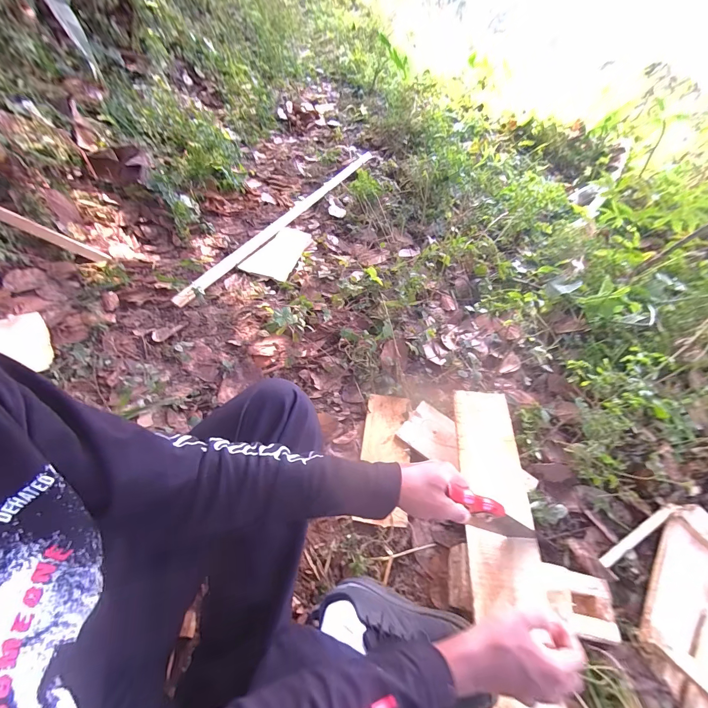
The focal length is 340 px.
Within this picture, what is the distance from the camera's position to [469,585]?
0.569m

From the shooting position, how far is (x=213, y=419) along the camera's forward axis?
49.4cm

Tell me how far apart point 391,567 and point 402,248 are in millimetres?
1072

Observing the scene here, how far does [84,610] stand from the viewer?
30.4 centimetres

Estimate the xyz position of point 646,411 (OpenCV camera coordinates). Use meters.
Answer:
(0.676, 0.132, 0.793)

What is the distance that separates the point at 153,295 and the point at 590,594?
1.226m

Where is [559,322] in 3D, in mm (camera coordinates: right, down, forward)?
(681, -106, 1135)

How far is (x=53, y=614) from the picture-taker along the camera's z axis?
0.921 ft

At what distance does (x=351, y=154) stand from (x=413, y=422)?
5.263 ft

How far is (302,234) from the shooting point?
4.358 ft

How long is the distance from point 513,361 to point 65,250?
1.370m

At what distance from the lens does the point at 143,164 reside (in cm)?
125.1

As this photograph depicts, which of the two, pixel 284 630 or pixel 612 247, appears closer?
pixel 284 630

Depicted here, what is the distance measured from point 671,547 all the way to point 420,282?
82.1 cm

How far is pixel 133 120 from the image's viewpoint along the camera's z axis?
50.36 inches

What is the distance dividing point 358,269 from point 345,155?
3.455 ft

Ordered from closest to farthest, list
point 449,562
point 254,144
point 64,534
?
point 64,534 < point 449,562 < point 254,144

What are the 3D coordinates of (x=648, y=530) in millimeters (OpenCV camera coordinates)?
(585, 351, 682)

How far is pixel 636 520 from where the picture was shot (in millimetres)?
711

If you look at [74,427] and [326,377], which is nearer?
[74,427]

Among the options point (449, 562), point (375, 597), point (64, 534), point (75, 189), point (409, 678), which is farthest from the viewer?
point (75, 189)

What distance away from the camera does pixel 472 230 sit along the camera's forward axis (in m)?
1.313

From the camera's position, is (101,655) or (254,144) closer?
(101,655)
